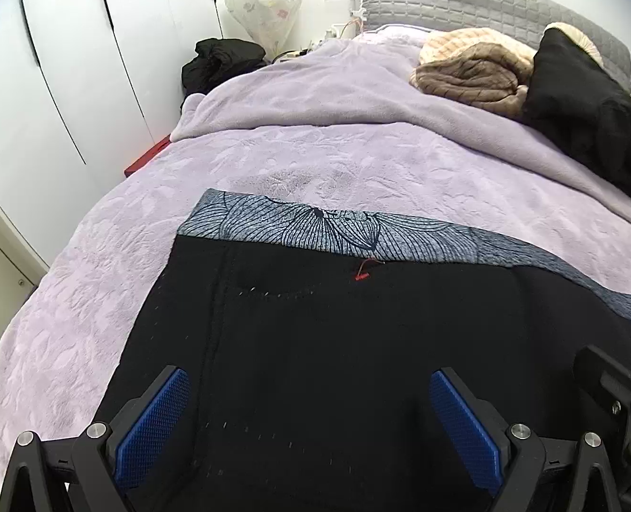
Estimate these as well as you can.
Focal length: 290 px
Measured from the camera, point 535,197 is 24.2 cm away.
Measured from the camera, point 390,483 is 9.4 cm away.
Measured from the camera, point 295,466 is 10.4 cm away.
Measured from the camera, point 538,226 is 20.9 cm away.
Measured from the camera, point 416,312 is 16.1 cm away.
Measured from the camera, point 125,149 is 95.6 cm away.
